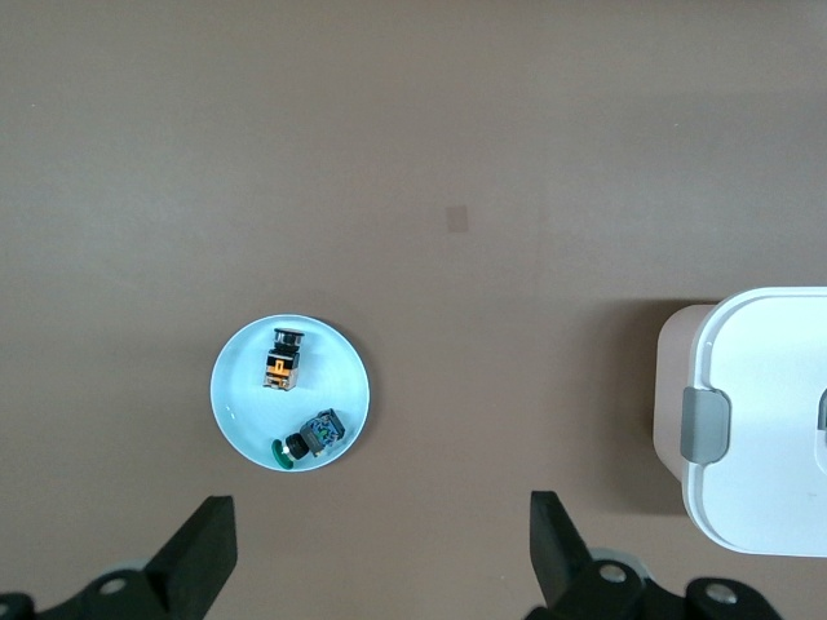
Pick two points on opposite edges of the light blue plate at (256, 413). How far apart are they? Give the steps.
True size ≈ 18.2 cm
Edges: (211, 393), (368, 393)
Apparent size = 368 - 211 = 157 px
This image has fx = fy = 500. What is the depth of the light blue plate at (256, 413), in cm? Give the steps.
Depth = focal length · true size / apparent size = 500 · 18.2 / 157 = 58.0 cm
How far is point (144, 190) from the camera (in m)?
0.581
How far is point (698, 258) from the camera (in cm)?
56.8
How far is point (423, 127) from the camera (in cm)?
56.6
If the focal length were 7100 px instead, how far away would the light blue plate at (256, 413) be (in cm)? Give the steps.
Depth = focal length · true size / apparent size = 7100 · 18.2 / 157 = 823.1 cm
